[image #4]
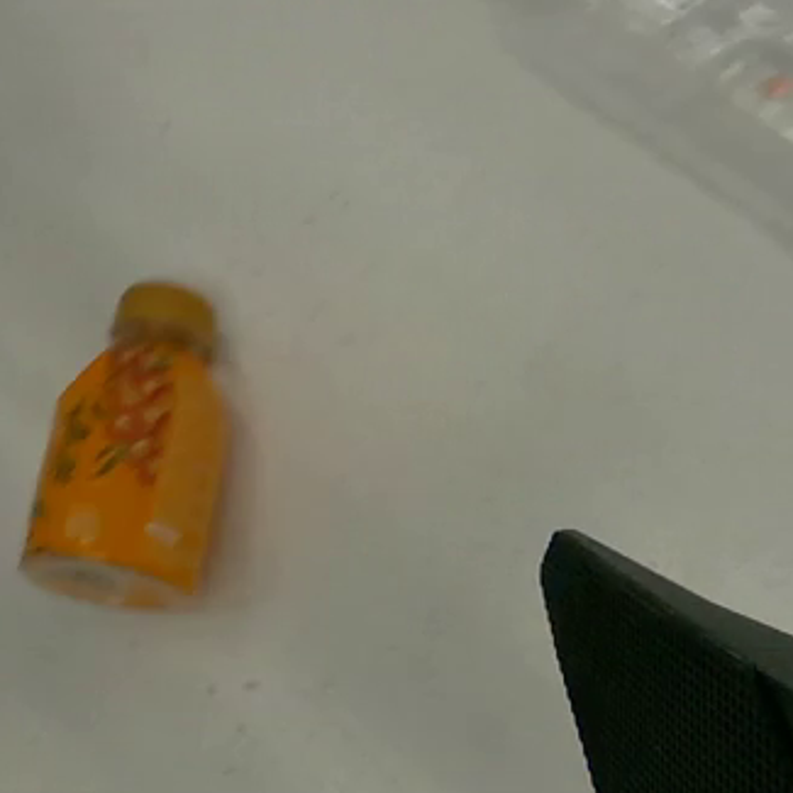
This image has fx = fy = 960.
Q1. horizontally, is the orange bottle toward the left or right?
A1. left

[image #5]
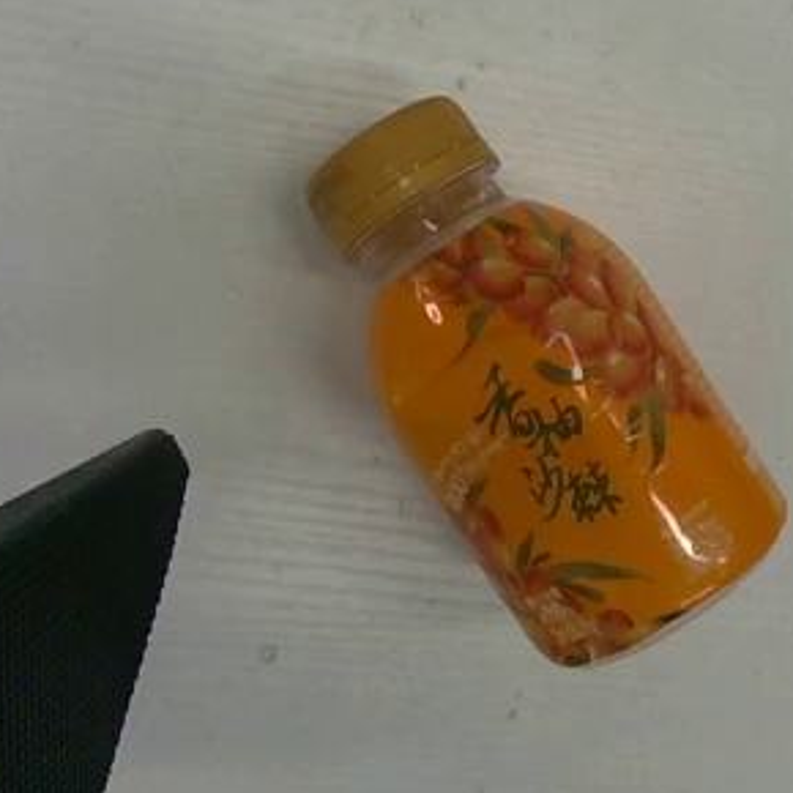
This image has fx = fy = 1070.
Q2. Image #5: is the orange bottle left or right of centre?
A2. right

